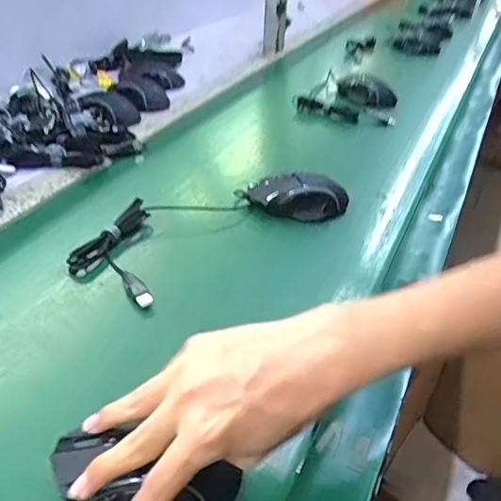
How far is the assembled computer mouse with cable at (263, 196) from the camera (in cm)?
58.0
